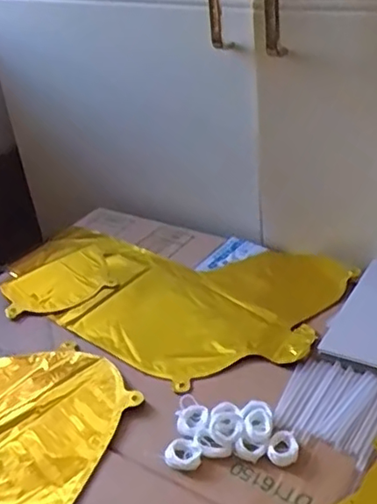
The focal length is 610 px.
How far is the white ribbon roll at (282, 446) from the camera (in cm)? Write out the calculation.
Opposite edges: (282, 430), (282, 467)
Real size ≈ 2.8 cm
Size in pixels = 467 - 430 = 37 px
Distance = focal length × real size / size in pixels = 610 × 2.8 / 37 = 46.2 cm
